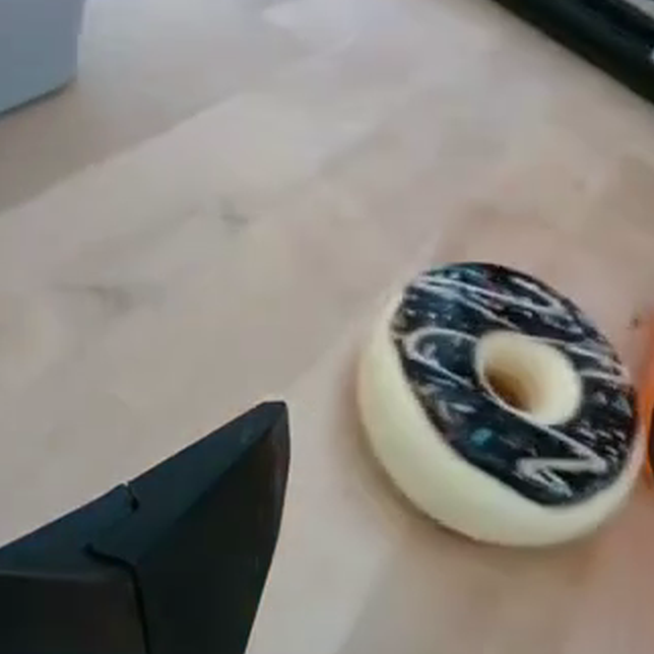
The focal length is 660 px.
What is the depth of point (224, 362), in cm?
17.6
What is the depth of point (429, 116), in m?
0.29
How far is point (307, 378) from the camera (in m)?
0.18
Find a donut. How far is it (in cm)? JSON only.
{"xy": [494, 386], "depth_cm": 17.5}
